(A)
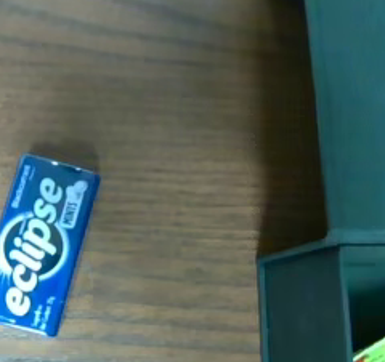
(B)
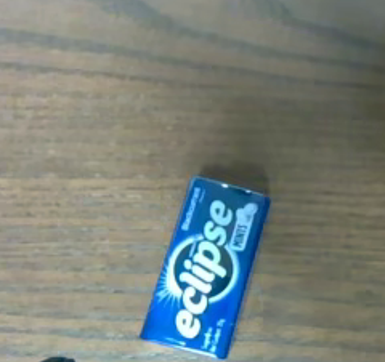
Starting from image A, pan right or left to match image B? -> Left
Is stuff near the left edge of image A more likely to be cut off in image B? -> No
